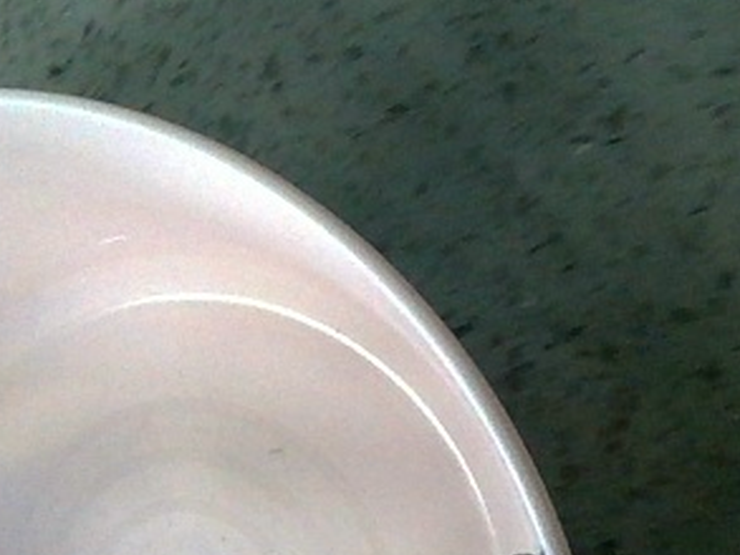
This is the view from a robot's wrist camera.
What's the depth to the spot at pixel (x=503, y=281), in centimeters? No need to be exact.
15

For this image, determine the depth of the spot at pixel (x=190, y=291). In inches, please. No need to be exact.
5

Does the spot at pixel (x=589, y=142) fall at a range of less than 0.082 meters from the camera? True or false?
false

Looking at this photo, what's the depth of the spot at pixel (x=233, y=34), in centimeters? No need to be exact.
18

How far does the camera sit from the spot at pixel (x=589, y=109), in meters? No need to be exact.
0.15

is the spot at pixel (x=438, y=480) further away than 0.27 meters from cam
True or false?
false

